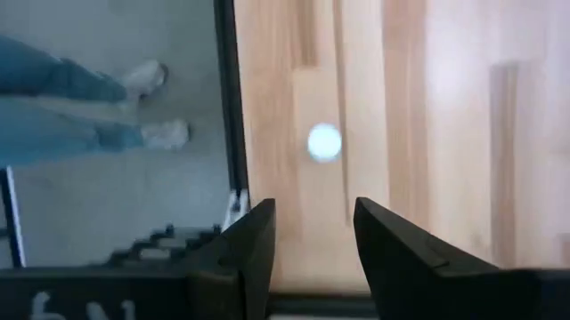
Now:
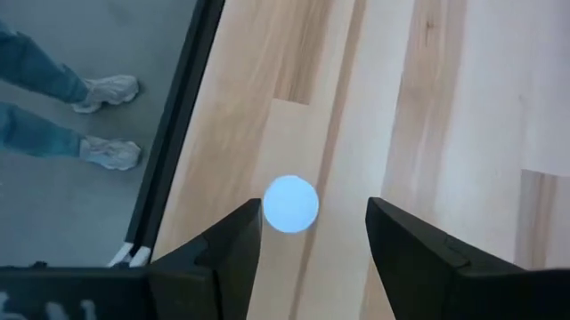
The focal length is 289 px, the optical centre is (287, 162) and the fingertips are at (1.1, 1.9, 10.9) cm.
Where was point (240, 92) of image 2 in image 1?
[269, 73]
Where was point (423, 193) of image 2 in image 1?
[415, 106]
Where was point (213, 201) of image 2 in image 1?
[276, 156]
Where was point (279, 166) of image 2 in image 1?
[310, 119]
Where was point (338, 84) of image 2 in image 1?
[335, 42]
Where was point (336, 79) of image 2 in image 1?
[332, 39]
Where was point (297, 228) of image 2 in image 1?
[332, 158]
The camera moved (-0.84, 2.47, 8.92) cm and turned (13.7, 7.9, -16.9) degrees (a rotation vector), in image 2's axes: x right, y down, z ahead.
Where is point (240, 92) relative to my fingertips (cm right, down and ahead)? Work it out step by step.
Match in image 1: (269, 73)
Lens distortion: small
Without the rotation = (269, 73) rotated by (-13.7, -7.9, 16.9) degrees = (247, 136)
Parallax in y = 136 − 92 = 44 px
Pixels from centre = 136 − 162 = -26 px
Depth = (focal length × move down − pixels from centre × move ahead) / parallax = (289 × 2.47 − (-26) × 8.92) / 44 = (713.83 − (-231.92)) / 44 = 945.75 / 44 = 21.5 cm
Right of the camera = (x − centre x) × depth / focal length = (240 − 287) × 21.5 / 289 = -3.5 cm
Down from the camera = (y − centre y) × depth / focal length = (92 − 162) × 21.5 / 289 = -5.2 cm
From the fingertips = (right, down, depth) − fingertips = (-3.5, -5.2, 21.5) − (1.1, 1.9, 10.9) = (-4.6, -7.1, 10.6) cm
Would the fingertips close on that exact spot? no
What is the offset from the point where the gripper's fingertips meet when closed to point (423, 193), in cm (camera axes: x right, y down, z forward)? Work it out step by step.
Match in image 1: (415, 106)
Lens distortion: small
Without the rotation = (415, 106) rotated by (-13.7, -7.9, 16.9) degrees = (370, 208)
Parallax in x = 370 − 423 = -53 px
Pixels from centre = 370 − 287 = 83 px
Depth = (focal length × move right − pixels from centre × move ahead) / parallax = (289 × (-0.84) − 83 × 8.92) / (-53) = (-242.76 − 740.36) / (-53) = -983.12 / (-53) = 18.5 cm
Right of the camera = (x − centre x) × depth / focal length = (423 − 287) × 18.5 / 289 = 8.7 cm
Down from the camera = (y − centre y) × depth / focal length = (193 − 162) × 18.5 / 289 = 2.0 cm
From the fingertips = (right, down, depth) − fingertips = (8.7, 2.0, 18.5) − (1.1, 1.9, 10.9) = (7.6, 0.1, 7.6) cm
Would the fingertips close on that exact spot? no
